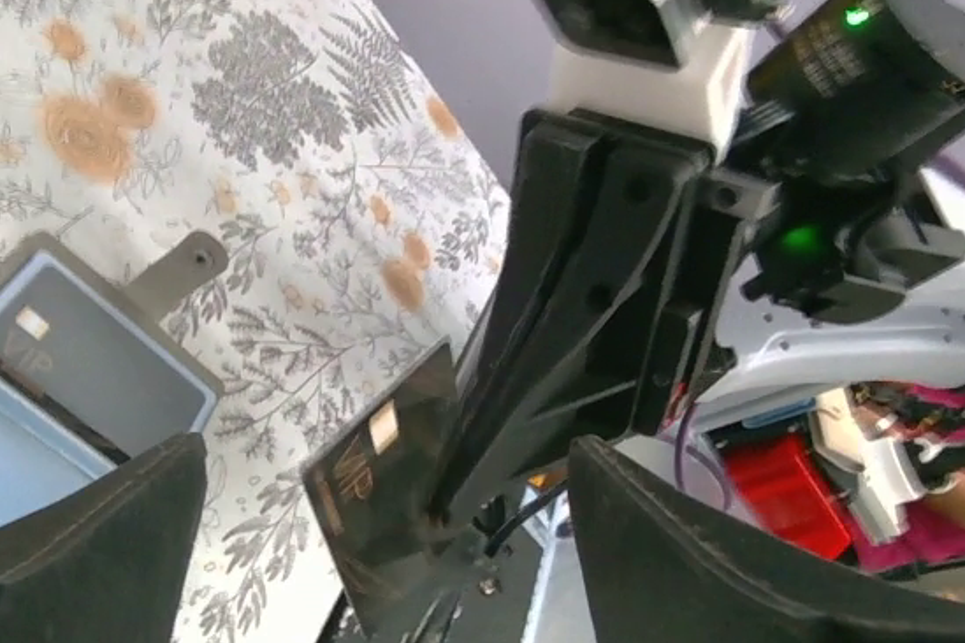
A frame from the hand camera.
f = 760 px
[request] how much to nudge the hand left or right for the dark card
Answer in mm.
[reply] Roughly 5 millimetres left.
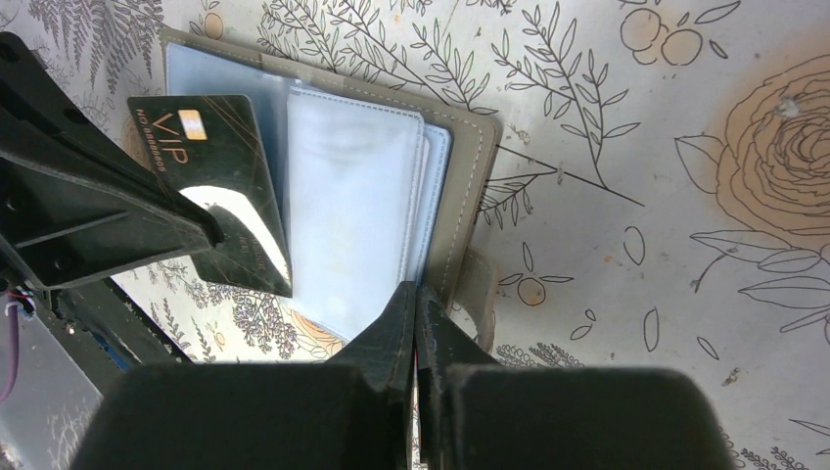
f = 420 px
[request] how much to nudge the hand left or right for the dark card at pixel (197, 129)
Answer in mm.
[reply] Roughly 81 millimetres left.
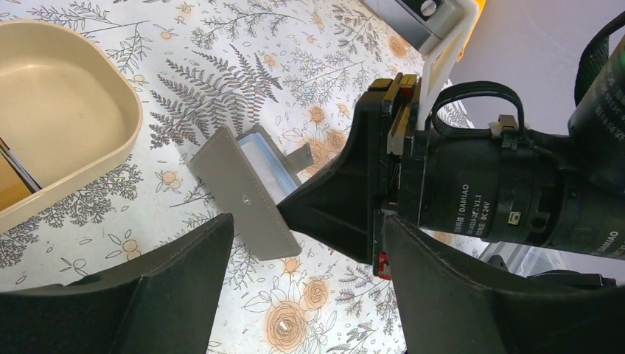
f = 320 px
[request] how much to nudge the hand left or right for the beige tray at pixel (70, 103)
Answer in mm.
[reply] Roughly 182 millimetres left.
